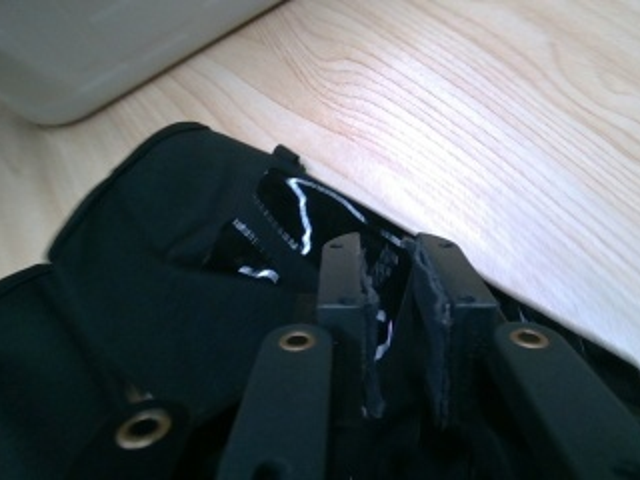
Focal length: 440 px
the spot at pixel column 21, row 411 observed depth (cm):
15
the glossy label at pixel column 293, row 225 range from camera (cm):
16
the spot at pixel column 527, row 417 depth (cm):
6
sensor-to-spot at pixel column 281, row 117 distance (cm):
20
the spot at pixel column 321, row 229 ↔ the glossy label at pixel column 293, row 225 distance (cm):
1
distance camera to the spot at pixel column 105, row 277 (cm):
17
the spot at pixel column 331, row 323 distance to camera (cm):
8
